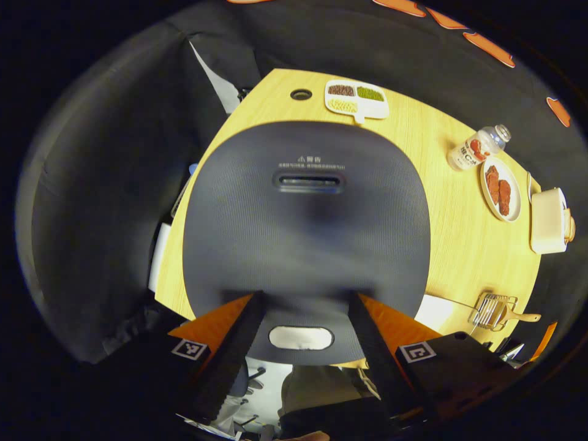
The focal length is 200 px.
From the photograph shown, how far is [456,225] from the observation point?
312 millimetres

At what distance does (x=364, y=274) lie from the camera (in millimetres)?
153

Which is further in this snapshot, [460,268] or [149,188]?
[149,188]

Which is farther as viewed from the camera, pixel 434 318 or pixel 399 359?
pixel 434 318

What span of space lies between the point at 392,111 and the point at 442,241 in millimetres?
349

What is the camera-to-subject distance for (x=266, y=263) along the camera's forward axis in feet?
0.53

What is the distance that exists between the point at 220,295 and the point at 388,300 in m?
0.15

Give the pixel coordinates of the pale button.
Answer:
(301, 337)

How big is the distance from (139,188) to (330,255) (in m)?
0.89

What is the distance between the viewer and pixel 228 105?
0.98 m

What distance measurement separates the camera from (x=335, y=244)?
0.16 m

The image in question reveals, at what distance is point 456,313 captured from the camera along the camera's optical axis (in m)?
0.26

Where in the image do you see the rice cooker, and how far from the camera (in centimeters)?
[305,226], 16.5 centimeters

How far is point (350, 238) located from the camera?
0.525 ft

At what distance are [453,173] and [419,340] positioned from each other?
1.477ft

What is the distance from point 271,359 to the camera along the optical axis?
0.15 m

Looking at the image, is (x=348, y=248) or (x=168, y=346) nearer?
(x=168, y=346)

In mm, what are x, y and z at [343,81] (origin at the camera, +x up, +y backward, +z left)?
(431, -394, -126)

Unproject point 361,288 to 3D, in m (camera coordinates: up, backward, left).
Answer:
(-0.066, -0.151, -0.057)
